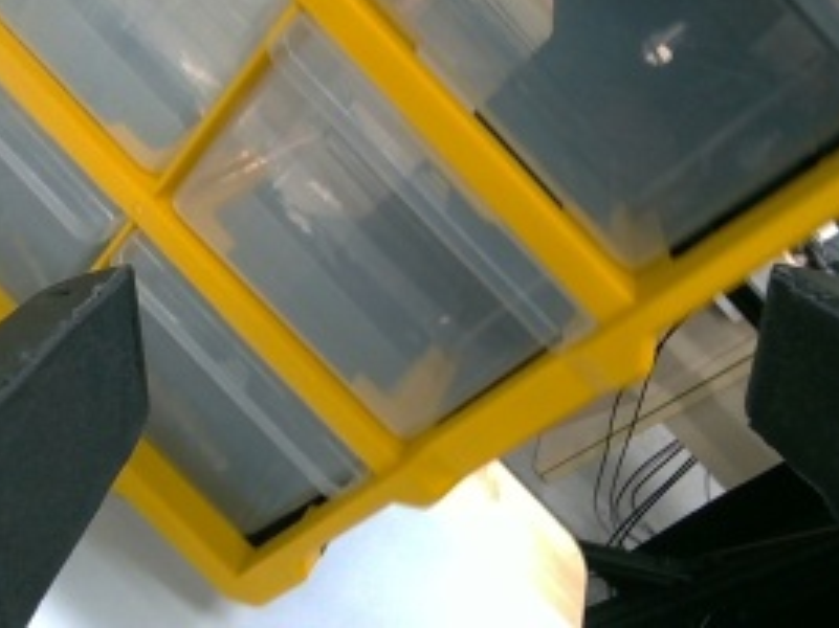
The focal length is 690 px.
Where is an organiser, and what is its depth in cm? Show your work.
Pixel: (337, 215)
Edges: (242, 113), (495, 380)
Size in pixels = sqrt((495 - 242)^2 + (380 - 113)^2) = 368 px
Real size: about 11.0 cm
Depth = focal length * real size / size in pixels = 690 * 11.0 / 368 = 20.6 cm
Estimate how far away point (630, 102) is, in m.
0.170
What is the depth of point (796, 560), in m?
0.959
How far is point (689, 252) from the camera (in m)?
0.176
